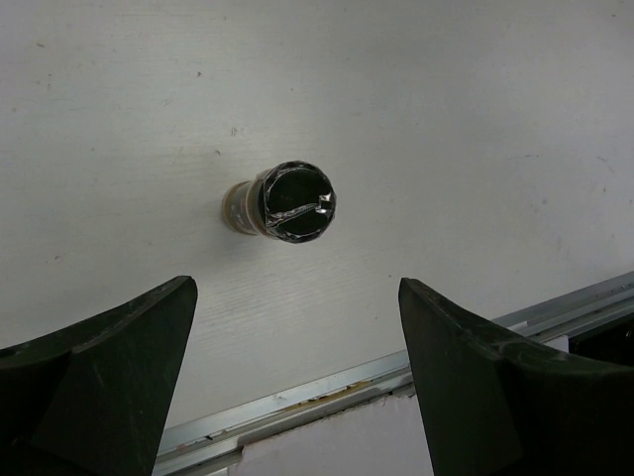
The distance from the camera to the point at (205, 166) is 27.7 cm.
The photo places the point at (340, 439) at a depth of 32.4 cm.
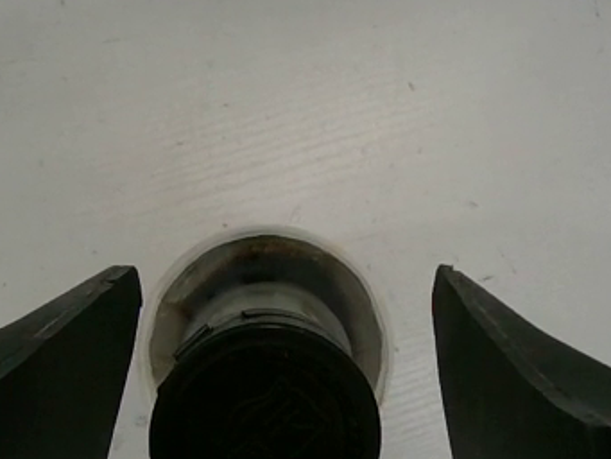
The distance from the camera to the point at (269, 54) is 34.5 cm.
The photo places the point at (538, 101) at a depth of 35.1 cm.
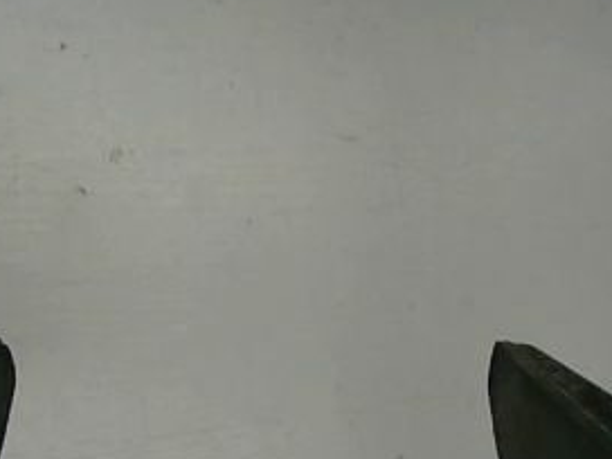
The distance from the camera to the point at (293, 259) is 36.8 cm.
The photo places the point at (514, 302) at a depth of 41.5 cm.
